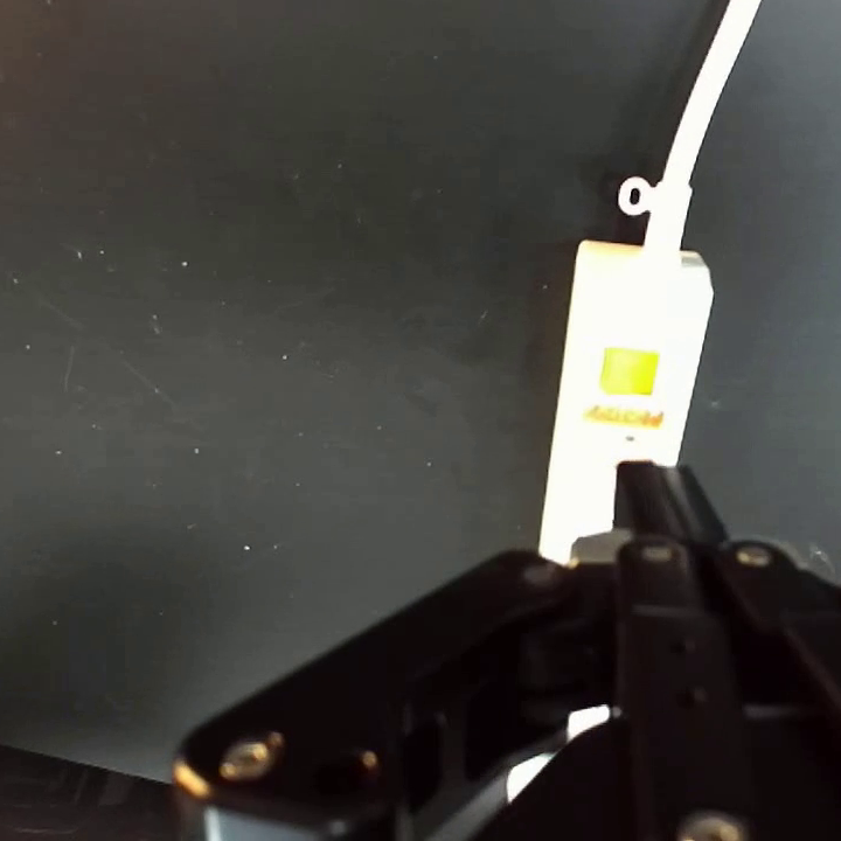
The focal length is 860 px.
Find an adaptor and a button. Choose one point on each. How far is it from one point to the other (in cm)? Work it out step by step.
Adaptor: pixel (586, 467), depth ≈ 35.6 cm
Button: pixel (631, 373), depth ≈ 33.3 cm
Gap in the image plane ≈ 4.1 cm
Depth gap = 35.6 - 33.3 = 2.3 cm
Total distance = √(gap in the image plane² + depth gap²) = √(4.1² + 2.3²) = 4.7 cm
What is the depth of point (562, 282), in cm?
35.1
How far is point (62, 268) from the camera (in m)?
0.368
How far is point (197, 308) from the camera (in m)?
0.372
